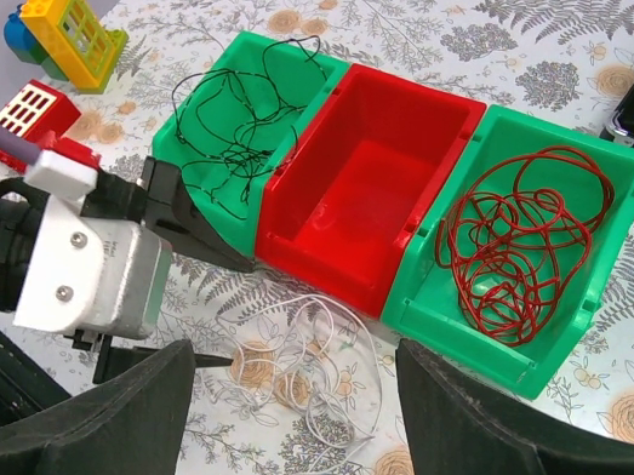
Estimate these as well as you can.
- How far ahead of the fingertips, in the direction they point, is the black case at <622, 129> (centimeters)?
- 26.8 centimeters more.
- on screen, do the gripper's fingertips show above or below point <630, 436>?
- The gripper's fingertips appear above point <630, 436> in the camera image.
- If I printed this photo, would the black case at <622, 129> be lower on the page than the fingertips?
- No.
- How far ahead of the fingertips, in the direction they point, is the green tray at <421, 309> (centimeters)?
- 12.9 centimeters more.
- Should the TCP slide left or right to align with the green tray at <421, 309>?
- Looks like right.
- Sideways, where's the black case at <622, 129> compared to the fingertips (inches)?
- That's 10.4 inches to the right.
